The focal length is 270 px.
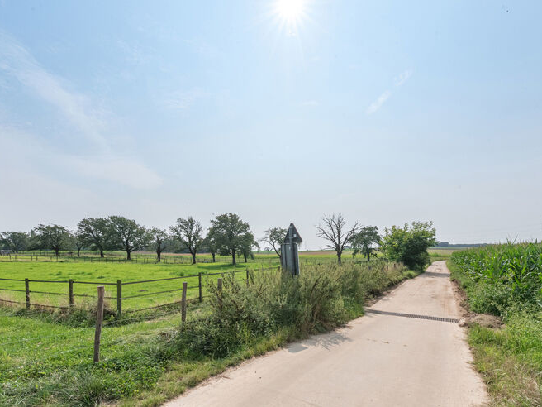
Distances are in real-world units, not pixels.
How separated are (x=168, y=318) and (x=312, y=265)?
5.51 meters

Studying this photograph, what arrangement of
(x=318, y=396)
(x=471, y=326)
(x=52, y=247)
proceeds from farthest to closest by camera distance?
(x=52, y=247), (x=471, y=326), (x=318, y=396)

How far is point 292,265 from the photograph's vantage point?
8.75m

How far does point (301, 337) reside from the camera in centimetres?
650

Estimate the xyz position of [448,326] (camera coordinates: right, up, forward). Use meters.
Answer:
(5.31, -3.69, 7.78)

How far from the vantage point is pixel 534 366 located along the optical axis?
4.07m

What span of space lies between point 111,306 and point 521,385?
11.1m

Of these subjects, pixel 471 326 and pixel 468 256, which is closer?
pixel 471 326

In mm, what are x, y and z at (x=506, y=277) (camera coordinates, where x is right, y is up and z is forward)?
(8173, -2585, 8918)

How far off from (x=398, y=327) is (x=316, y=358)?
11.8ft

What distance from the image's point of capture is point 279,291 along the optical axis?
286 inches

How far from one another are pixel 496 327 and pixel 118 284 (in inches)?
438

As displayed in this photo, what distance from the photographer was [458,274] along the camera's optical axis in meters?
19.8

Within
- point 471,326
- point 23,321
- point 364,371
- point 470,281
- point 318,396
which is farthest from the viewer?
point 470,281

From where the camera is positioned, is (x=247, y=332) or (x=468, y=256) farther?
(x=468, y=256)

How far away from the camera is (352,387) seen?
13.3 ft

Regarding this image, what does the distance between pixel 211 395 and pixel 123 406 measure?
44.1 inches

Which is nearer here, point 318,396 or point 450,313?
point 318,396

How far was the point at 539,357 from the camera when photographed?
4.29 meters

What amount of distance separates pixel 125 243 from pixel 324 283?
7318 cm

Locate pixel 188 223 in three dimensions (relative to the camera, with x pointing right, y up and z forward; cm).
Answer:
(-1707, -441, 5710)

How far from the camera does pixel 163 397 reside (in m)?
3.81

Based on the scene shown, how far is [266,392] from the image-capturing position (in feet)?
13.0
